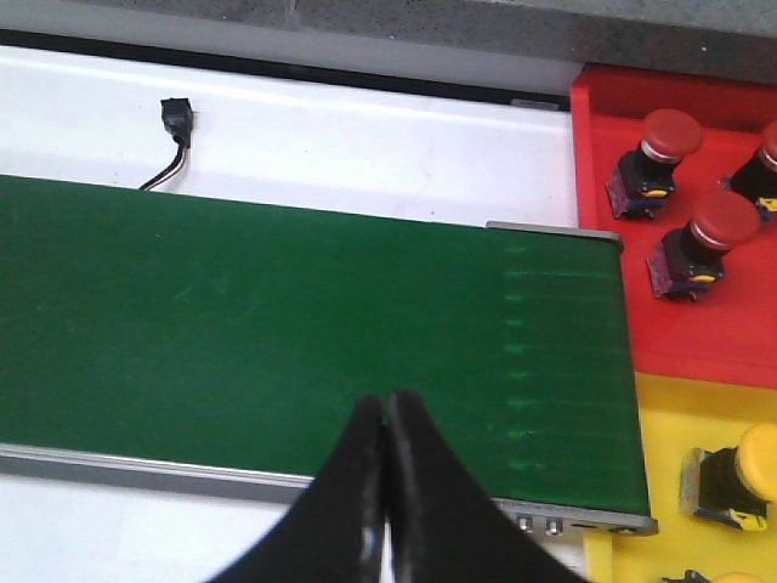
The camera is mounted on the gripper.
If I poke the right side of the red button at (x=670, y=130), as seen in the image, does it move closer to the green conveyor belt at (x=179, y=328)?
A) yes
B) no
A) yes

Suppose the picture is rotated 180 degrees. Which side of the gripper would the yellow button at (x=756, y=454) then be on, right or left?
A) right
B) left
B) left

Would the yellow button at (x=756, y=454) be in the half of this photo touching the neighbouring image if the neighbour went on the left?
A) no
B) yes
A) no

To get the green conveyor belt at (x=179, y=328) out of the picture by the shortest sideways route, do I slide it right or left?
A) left
B) right
A) left

Should a centred tool travel away from or towards the right side of the frame to grab the red tray at (x=719, y=337)?
A) away from
B) towards
B) towards

